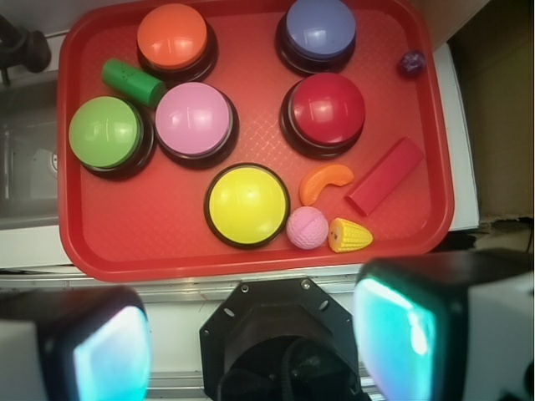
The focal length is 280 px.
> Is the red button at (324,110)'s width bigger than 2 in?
yes
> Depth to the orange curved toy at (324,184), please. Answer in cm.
28.1 cm
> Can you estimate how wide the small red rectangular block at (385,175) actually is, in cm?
3.1 cm
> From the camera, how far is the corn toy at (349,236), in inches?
10.3 in
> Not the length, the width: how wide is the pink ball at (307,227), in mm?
40 mm
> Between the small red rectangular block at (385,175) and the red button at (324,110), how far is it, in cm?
9.3 cm
